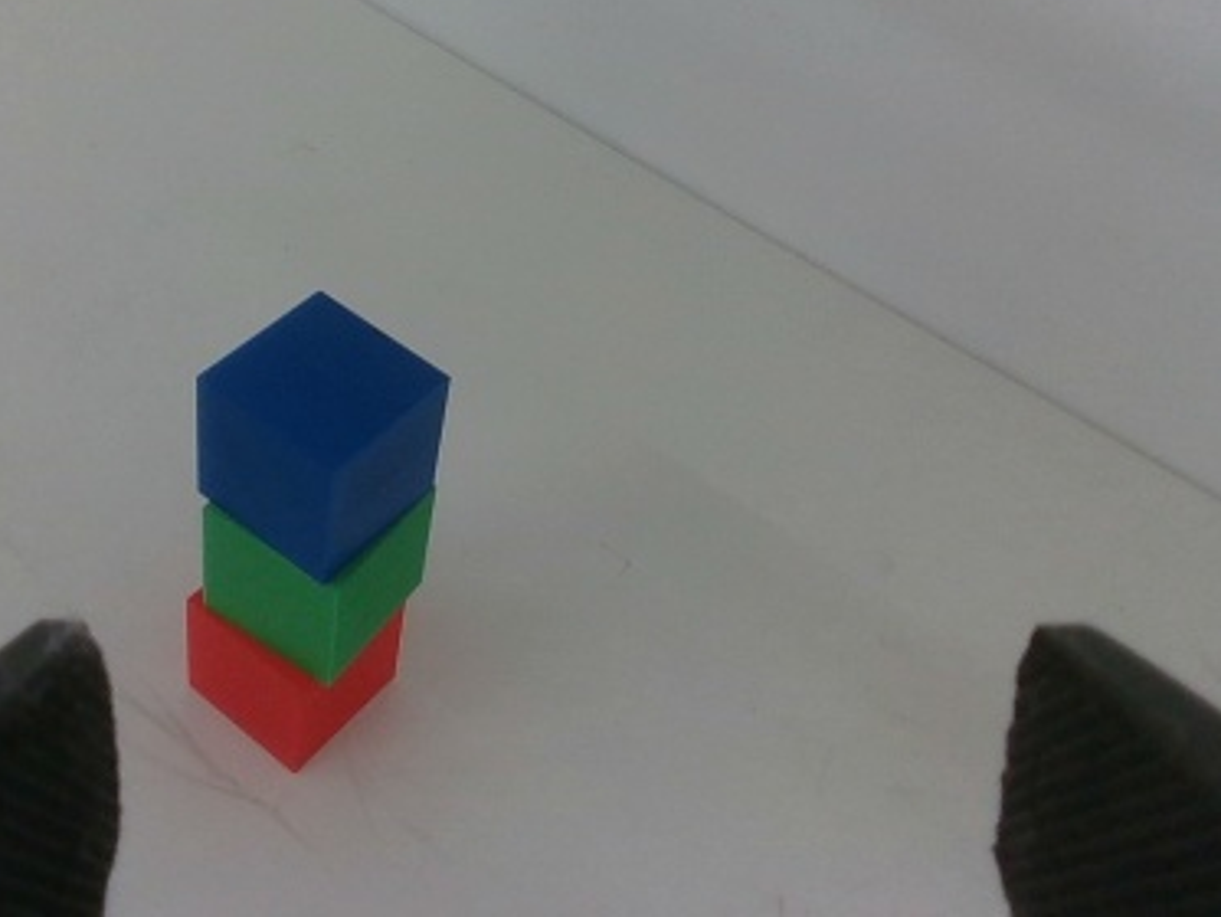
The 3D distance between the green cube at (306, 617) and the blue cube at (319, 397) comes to 7 cm.
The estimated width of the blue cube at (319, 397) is 7 cm.
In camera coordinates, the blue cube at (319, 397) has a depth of 41 cm.
